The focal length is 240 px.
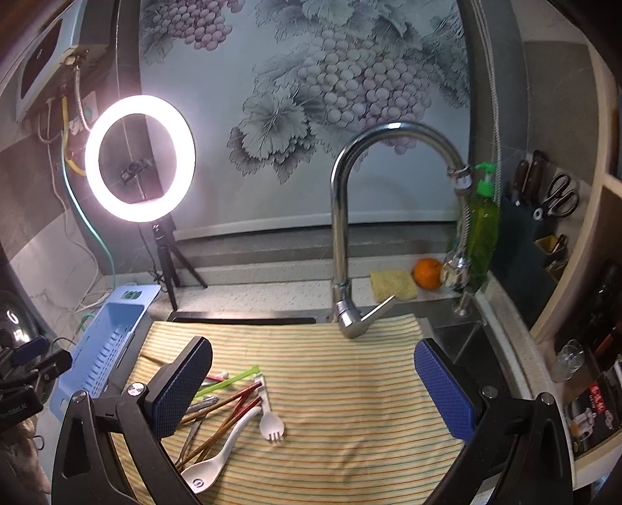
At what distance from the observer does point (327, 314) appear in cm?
46.0

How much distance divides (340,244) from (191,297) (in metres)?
0.412

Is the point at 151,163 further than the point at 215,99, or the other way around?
the point at 151,163

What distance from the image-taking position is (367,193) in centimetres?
49.5

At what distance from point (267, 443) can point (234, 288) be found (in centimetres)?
38.1

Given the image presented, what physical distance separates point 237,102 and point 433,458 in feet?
2.165

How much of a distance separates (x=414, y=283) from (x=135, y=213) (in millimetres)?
601

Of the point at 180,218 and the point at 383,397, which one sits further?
the point at 180,218

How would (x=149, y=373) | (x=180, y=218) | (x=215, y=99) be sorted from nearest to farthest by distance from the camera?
(x=149, y=373)
(x=215, y=99)
(x=180, y=218)

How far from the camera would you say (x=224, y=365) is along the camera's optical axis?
0.343 m

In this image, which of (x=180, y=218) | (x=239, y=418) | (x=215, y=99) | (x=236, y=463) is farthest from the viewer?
(x=180, y=218)

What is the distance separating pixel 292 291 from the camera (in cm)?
52.8

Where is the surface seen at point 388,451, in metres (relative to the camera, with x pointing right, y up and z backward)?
(0.089, -0.214, -0.214)

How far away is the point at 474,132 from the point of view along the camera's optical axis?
0.383 meters

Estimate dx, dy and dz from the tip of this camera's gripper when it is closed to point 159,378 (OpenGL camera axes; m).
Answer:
(-0.059, -0.005, 0.058)

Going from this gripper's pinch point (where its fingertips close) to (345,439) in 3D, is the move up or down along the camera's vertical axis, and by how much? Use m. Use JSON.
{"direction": "down", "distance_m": 0.169}

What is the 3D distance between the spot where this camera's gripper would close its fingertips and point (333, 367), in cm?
22.4

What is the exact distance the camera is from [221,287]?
564 millimetres

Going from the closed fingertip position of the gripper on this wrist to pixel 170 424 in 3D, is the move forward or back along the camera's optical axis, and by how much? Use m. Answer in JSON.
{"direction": "back", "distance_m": 0.067}

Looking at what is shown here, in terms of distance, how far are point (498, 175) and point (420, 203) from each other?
0.204 m

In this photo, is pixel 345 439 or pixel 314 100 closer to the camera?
pixel 345 439

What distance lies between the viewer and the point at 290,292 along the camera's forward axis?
0.526 metres

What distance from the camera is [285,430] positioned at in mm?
254

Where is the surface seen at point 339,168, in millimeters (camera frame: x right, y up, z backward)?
(33, 121, -268)

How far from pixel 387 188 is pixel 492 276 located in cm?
31.0

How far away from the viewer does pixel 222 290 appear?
0.552 meters

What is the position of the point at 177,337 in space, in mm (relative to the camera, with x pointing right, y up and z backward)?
(-256, -128, -393)
